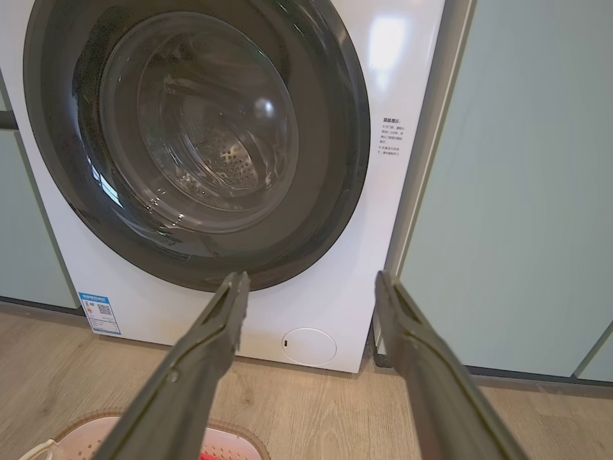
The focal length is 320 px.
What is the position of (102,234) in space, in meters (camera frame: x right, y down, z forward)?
(-0.342, 0.007, 0.523)

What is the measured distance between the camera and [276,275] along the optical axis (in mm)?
510

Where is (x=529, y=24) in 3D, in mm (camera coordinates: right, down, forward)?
(271, -250, 367)

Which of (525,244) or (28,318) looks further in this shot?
(28,318)

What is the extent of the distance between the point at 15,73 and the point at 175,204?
0.947ft

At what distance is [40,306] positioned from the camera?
71.0 cm

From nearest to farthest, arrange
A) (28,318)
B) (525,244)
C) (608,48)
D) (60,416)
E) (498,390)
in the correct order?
(608,48) < (525,244) < (60,416) < (498,390) < (28,318)

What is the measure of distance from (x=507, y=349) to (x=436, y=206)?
36.3 cm

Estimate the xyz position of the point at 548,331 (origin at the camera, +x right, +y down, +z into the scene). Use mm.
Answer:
(460, 193, 585)

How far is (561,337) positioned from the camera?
589 mm

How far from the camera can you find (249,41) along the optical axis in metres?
0.39

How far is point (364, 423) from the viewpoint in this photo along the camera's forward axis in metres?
0.60

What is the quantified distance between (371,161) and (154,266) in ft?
1.31

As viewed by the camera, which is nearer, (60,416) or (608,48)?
(608,48)

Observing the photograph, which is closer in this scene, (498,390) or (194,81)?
(194,81)

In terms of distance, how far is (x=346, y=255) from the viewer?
0.52m

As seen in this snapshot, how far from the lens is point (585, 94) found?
1.304ft

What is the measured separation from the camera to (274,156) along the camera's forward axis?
18.31 inches

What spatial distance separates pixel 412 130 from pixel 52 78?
495 millimetres

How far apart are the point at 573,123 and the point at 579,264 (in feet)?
0.81

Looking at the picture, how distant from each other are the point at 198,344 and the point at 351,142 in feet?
1.18

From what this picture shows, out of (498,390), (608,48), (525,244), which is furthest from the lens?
(498,390)

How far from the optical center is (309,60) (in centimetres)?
37.3
